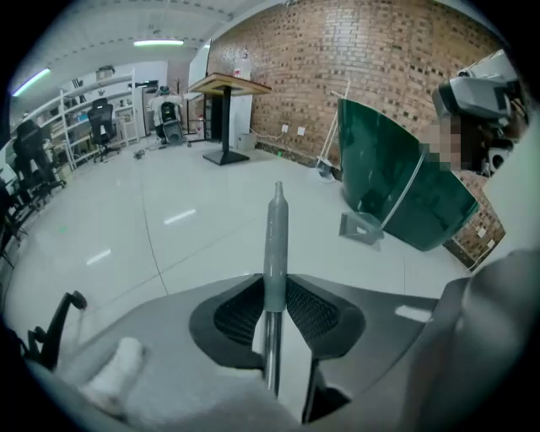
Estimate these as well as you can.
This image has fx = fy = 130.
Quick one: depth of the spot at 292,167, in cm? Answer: Somewhere near 137.5 centimeters.
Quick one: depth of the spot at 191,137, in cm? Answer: Somewhere near 222.4 centimeters.
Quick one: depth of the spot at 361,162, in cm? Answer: Somewhere near 60.6 centimeters.
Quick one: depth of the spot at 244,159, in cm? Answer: Somewhere near 129.8 centimeters.
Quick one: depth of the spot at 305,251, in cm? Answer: Somewhere near 50.9 centimeters.
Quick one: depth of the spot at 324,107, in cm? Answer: Somewhere near 104.6 centimeters.
